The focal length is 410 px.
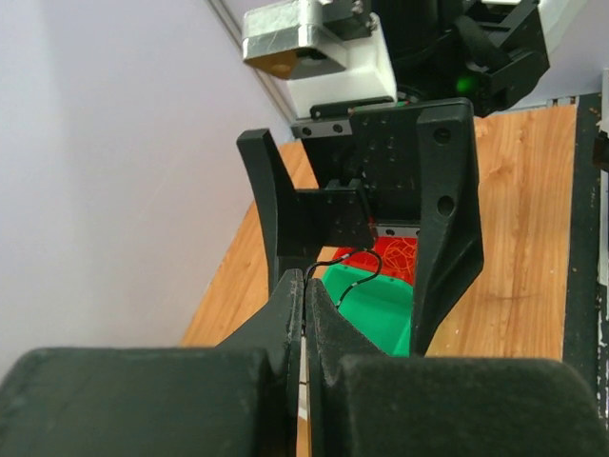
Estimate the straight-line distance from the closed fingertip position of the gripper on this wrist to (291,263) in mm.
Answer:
104

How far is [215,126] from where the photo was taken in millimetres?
967

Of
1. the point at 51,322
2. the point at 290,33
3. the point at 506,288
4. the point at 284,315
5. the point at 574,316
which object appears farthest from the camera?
the point at 51,322

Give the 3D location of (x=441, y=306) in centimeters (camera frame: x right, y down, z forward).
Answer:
(7.2, 4.1, 21.5)

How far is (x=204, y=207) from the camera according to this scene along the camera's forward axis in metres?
0.944

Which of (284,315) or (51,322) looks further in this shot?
(51,322)

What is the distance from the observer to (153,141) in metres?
0.835

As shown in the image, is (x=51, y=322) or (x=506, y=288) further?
(x=51, y=322)

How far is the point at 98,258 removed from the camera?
2.450 ft

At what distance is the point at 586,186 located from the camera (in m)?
0.662

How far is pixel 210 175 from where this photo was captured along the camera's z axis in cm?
95.8

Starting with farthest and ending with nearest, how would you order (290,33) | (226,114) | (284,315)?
(226,114)
(290,33)
(284,315)

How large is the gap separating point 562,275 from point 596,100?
398 mm

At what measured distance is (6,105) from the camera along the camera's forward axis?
24.76 inches

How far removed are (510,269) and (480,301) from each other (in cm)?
6.9

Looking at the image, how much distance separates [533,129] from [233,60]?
27.18 inches

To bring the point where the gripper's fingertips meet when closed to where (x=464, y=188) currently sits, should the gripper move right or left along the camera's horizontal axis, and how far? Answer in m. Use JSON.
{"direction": "right", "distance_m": 0.079}

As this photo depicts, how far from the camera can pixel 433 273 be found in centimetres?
19.8

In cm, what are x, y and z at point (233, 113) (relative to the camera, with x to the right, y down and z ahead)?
(-17.4, -28.1, 101.1)

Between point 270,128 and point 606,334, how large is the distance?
0.877m

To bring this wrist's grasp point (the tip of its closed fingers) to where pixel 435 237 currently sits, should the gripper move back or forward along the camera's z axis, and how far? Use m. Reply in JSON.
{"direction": "forward", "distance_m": 0.047}

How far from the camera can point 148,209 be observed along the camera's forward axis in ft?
2.718

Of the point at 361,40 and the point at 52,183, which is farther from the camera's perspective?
the point at 52,183

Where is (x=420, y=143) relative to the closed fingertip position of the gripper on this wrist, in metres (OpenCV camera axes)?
(0.054, -0.059, 0.041)

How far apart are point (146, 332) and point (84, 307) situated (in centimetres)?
14.1

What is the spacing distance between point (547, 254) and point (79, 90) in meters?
0.820

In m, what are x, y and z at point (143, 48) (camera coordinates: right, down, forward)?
(-0.320, -0.358, 0.814)
